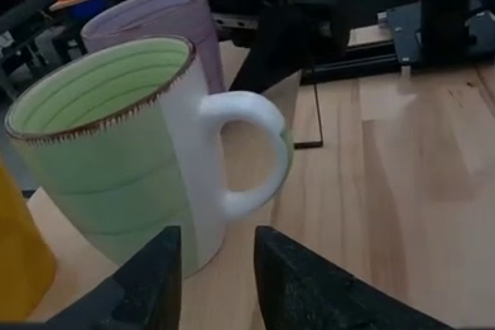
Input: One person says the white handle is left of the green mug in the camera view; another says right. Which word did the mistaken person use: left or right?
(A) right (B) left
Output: B
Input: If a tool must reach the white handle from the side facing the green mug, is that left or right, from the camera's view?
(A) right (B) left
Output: B
